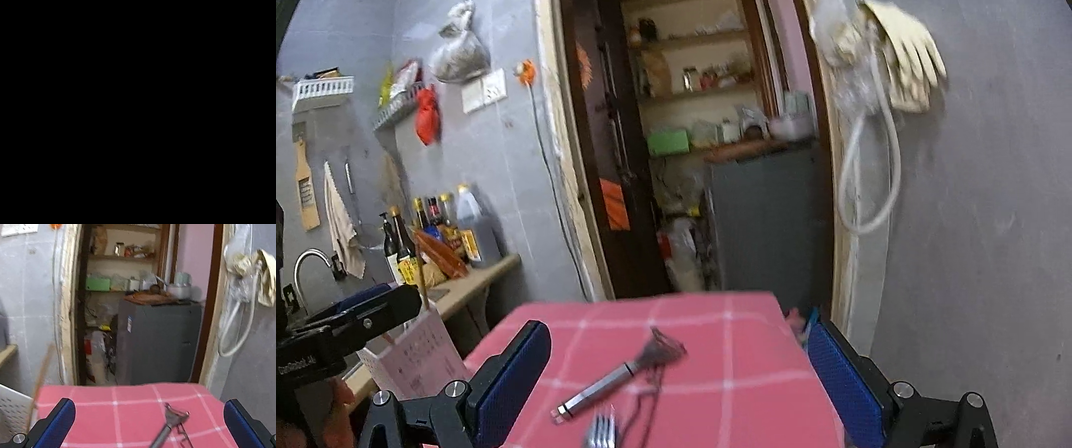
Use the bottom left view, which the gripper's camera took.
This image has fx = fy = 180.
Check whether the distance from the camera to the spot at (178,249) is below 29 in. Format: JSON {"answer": false}
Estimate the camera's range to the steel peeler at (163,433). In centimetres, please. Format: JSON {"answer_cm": 29.9}
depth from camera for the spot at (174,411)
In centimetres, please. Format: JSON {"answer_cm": 36.3}
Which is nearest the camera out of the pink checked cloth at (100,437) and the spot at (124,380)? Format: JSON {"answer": "pink checked cloth at (100,437)"}
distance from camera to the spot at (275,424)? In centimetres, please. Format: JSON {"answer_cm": 54.6}
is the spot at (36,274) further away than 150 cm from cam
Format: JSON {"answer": false}
